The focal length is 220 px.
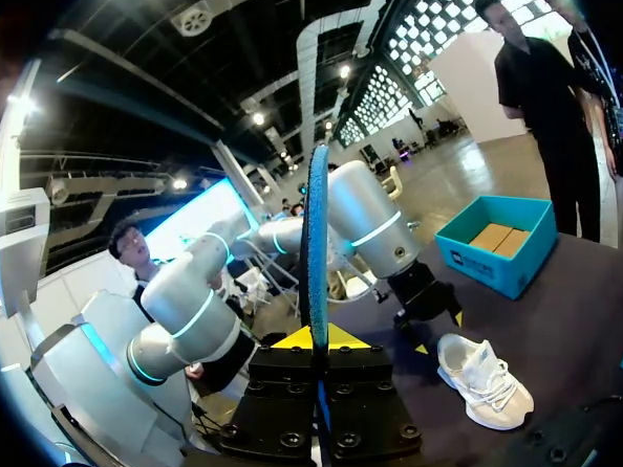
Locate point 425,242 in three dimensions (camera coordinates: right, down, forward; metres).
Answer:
(1.446, 0.102, 2.551)

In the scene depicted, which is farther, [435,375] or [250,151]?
[250,151]

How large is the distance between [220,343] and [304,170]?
727.3cm

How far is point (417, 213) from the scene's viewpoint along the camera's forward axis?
11.404 feet

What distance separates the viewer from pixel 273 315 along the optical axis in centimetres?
354.8

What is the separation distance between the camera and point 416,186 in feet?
15.144

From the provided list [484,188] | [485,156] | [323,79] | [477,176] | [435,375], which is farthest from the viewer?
[323,79]

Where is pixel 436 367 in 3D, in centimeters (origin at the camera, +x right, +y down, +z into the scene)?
(30.9, 33.0, 40.9)

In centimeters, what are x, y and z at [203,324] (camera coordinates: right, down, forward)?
(-18.3, 15.0, 31.8)

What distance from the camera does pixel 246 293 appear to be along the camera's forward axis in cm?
410.4

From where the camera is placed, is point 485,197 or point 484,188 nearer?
point 485,197

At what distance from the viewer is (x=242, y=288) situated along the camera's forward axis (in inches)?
161.93

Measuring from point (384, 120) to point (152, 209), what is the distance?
26.869 feet

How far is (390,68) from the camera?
566.5cm

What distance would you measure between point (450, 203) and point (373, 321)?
3036 mm

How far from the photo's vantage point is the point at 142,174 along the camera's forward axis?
468.0 cm

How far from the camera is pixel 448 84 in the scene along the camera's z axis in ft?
12.689

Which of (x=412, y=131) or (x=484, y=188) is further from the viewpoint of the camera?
(x=412, y=131)

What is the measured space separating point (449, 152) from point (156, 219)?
8.661 meters

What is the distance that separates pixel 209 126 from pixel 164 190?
2.265 metres

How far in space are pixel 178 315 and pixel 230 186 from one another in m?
1.733

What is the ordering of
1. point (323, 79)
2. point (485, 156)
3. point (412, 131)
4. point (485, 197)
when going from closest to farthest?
point (485, 197) → point (485, 156) → point (323, 79) → point (412, 131)

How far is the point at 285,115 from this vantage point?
688.6 centimetres
